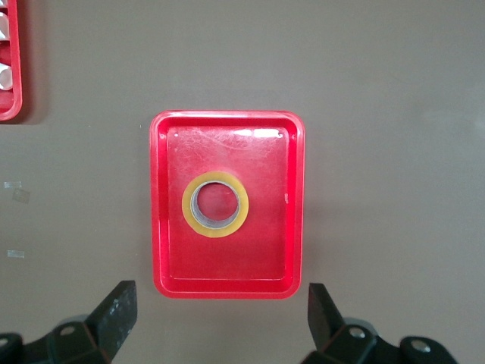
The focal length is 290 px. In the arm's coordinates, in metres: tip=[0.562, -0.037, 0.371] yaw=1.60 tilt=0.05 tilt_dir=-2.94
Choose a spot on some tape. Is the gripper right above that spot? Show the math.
Tape: at (216, 230)
Going straight down, the gripper lands at: (237, 205)
Error right in the picture ≈ -0.037 m
Error up in the picture ≈ -0.040 m
Picture right, in the arm's axes = (cos(yaw), sin(yaw)) = (cos(1.60), sin(1.60)) = (-0.029, 1.000)
Picture up, in the arm's axes = (-sin(yaw), cos(yaw)) = (-1.000, -0.029)
Move = error right × picture right + error up × picture up = -0.037 × (-0.029, 1.000) + (-0.040) × (-1.000, -0.029) = (0.041, -0.036) m
Goal = tip + move = (0.562, -0.037) + (0.041, -0.036) = (0.603, -0.073) m
Distance to move = √(0.041² + (-0.036)²) = 0.055 m
Lined up (within 0.02 m)? 0.055 ≥ 0.02, so no
